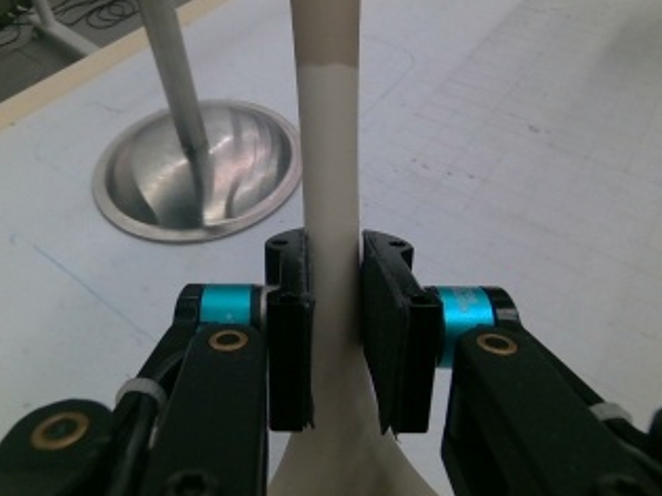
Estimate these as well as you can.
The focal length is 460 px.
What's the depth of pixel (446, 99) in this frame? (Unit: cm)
36.6
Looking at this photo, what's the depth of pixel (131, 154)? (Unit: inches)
12.4
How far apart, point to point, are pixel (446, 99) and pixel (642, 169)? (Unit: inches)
5.5
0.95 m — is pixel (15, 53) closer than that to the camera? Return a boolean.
false
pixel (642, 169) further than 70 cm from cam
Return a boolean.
false
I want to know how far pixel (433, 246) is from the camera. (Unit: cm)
27.3
